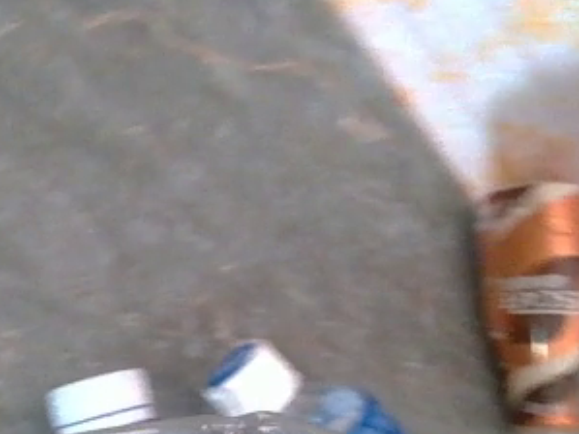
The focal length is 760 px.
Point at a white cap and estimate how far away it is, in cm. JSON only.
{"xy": [252, 380], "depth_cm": 28.1}
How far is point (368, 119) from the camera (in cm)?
43.8
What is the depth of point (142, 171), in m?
0.33
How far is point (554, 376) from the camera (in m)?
0.41
